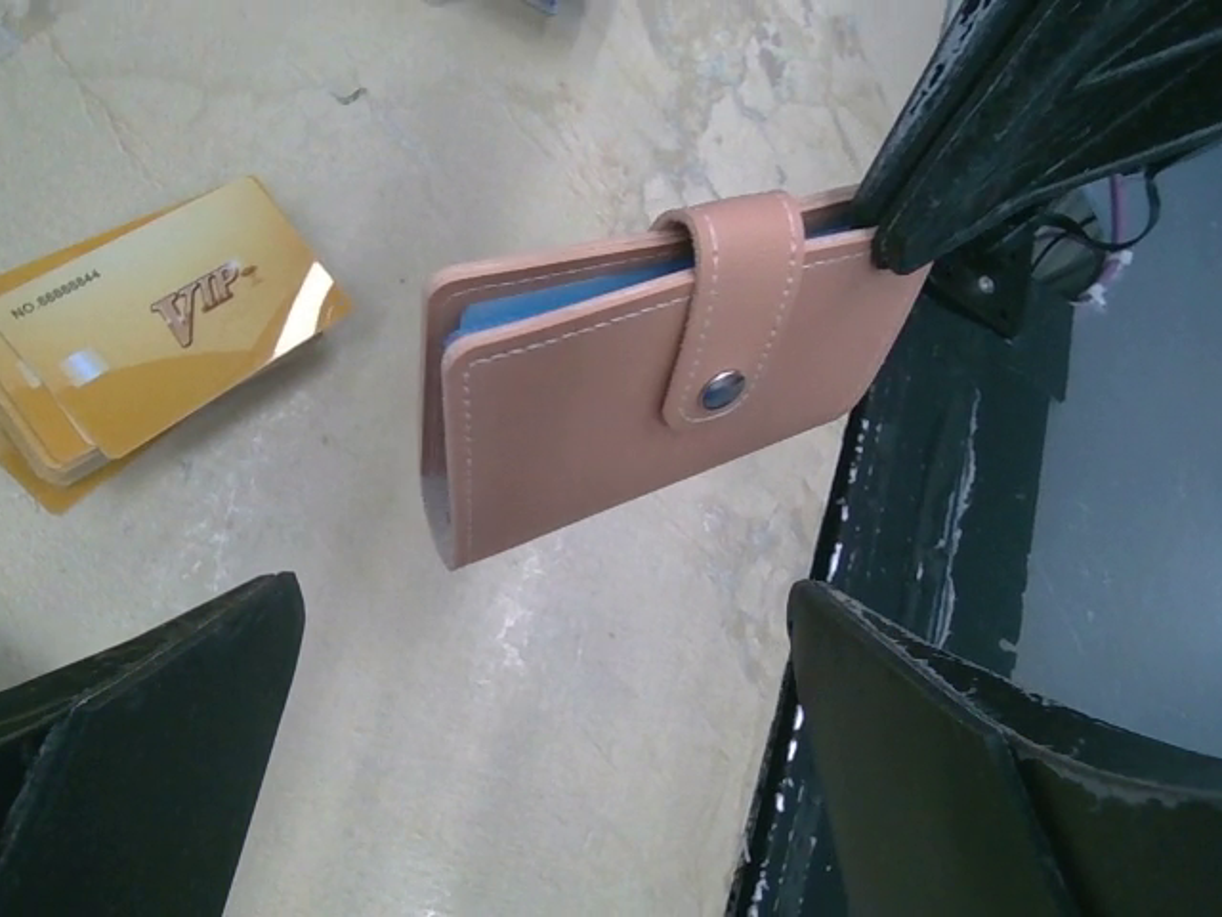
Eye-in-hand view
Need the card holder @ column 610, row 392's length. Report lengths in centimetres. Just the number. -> 8.6
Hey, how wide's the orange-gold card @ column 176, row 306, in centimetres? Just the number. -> 5.5
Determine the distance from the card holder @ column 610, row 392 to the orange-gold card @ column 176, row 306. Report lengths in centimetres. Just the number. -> 16.1
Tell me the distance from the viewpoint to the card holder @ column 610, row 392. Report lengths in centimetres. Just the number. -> 14.4
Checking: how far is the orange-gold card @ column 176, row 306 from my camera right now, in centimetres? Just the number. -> 24.1
